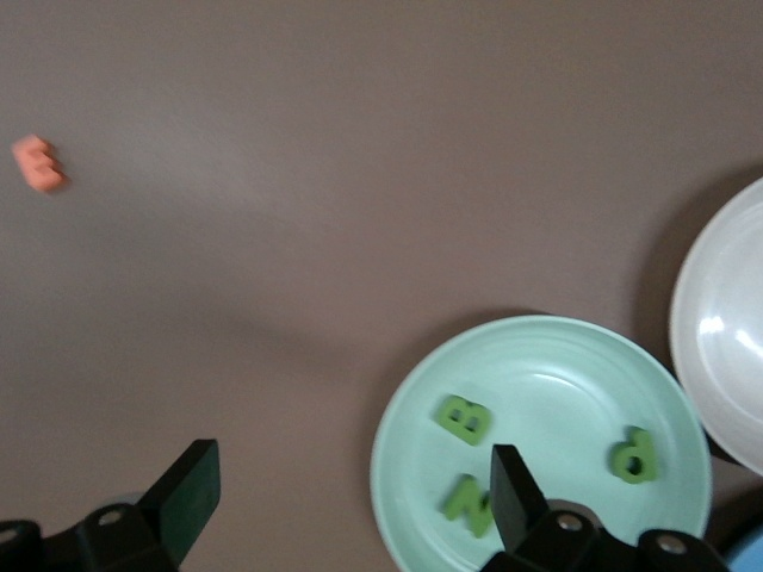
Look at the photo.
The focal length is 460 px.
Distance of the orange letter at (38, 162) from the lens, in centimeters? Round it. Maybe 31 cm.
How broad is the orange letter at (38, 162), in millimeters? Looks like 25 mm.
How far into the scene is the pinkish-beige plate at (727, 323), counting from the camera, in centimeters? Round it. The depth is 28 cm.
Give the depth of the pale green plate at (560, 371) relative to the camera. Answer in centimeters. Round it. 29 cm from the camera.
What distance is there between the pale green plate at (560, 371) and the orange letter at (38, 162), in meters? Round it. They're about 0.37 m apart.
